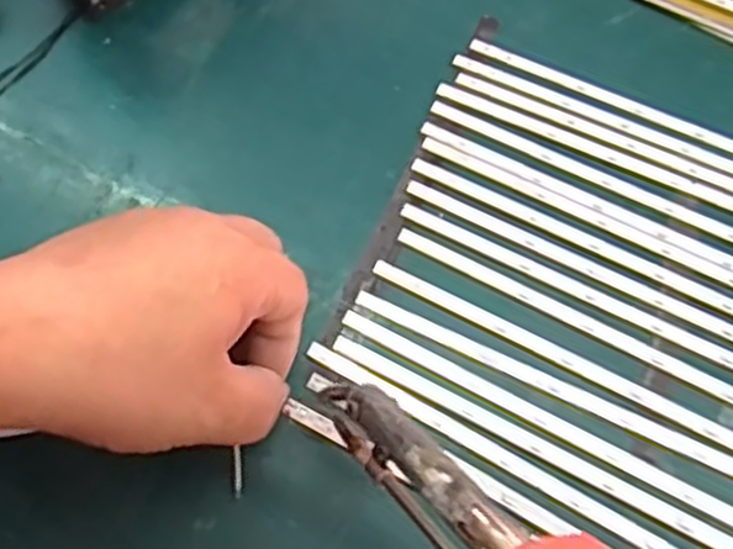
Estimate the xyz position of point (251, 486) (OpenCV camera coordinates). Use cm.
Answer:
(-4.3, 7.2, 31.5)

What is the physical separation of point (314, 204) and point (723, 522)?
0.178 meters

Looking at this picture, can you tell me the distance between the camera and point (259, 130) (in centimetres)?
37.5

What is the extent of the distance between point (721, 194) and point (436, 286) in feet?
0.415

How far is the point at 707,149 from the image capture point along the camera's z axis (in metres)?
0.394

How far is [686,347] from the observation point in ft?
1.167

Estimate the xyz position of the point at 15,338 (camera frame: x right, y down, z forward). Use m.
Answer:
(-0.097, 0.018, 0.228)

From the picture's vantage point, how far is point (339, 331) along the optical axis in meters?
0.340

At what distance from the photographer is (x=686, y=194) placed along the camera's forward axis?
382 mm

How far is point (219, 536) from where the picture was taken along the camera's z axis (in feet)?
1.007

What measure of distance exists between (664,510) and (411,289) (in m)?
0.110

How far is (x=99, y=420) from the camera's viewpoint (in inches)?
9.58

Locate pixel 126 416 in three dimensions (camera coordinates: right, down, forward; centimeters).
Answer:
(-7.0, 4.0, 24.8)

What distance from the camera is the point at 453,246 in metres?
0.362

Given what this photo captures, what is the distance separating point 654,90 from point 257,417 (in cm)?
24.2

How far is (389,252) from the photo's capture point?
35.6cm

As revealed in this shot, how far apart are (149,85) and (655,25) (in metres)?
0.238
